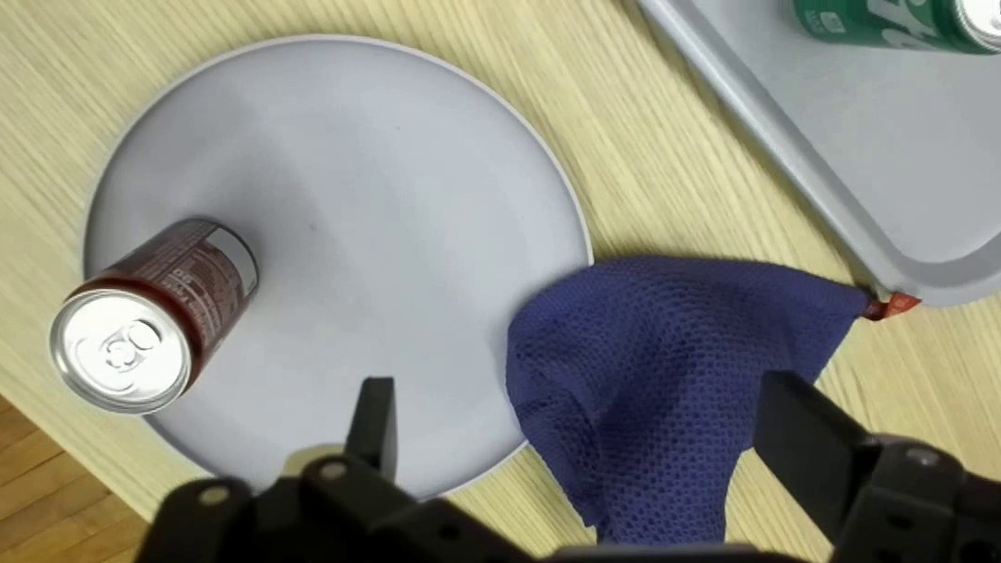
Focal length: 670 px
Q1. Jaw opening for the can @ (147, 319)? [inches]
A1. Roughly 2.2 inches.

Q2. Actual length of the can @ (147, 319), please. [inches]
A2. I'd put the can @ (147, 319) at 4.2 inches.

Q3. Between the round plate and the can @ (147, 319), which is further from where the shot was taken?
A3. Looks like the round plate.

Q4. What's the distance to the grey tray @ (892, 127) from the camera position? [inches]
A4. I'd estimate 13.5 inches.

